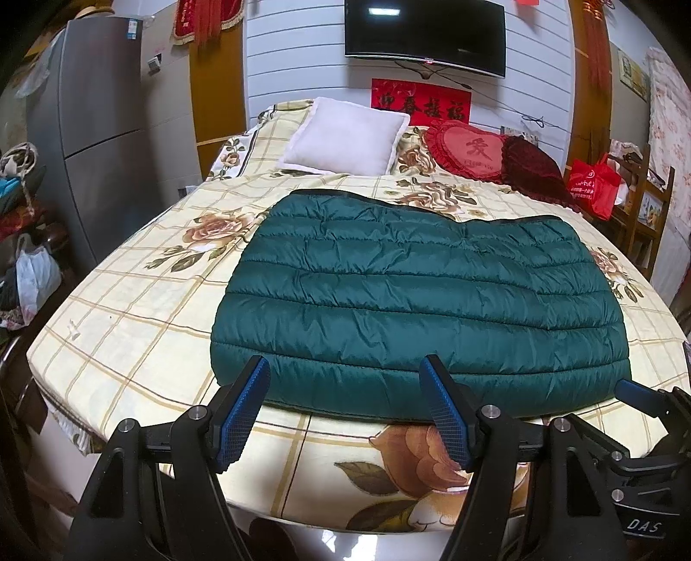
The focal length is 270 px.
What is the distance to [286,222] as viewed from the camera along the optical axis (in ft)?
0.950

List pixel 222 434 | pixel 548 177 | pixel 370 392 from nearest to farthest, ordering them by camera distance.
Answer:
pixel 222 434 → pixel 370 392 → pixel 548 177

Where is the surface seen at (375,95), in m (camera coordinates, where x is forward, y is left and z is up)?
(1.015, -0.140, 0.928)

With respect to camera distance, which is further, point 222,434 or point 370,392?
point 370,392

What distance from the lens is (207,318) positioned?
1.005 feet

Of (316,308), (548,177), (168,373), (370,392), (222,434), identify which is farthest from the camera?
(548,177)

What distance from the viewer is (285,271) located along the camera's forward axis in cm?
23.2

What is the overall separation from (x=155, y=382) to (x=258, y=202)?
0.510 metres

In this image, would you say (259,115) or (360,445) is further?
(259,115)

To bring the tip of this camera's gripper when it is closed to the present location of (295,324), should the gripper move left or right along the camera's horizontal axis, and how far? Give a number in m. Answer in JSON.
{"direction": "left", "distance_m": 0.037}

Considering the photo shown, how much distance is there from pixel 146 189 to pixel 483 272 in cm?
159.7

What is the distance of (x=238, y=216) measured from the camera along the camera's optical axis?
22.15 inches

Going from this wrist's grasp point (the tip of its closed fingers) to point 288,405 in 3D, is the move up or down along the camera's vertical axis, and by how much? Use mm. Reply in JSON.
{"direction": "down", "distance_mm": 60}

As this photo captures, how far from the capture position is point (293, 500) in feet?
0.500

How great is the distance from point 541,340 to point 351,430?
182mm

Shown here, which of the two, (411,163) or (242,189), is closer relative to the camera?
(242,189)

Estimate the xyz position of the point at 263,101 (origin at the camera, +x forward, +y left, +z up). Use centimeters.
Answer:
(106.1, 41.9, 96.1)

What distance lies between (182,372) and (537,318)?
361 mm

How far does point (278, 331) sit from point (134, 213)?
1.435 m

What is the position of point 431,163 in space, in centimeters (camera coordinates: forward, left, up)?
(105.6, -38.7, 56.6)

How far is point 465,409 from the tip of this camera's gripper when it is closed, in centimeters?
6.9

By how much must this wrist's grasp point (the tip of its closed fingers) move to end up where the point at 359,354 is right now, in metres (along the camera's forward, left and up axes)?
(0.051, -0.010, -0.010)

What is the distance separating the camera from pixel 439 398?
8.7cm

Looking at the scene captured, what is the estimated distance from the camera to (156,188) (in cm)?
137.0

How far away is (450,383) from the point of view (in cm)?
8.8

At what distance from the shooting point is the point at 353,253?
24.0 cm

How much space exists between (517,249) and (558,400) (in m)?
0.179
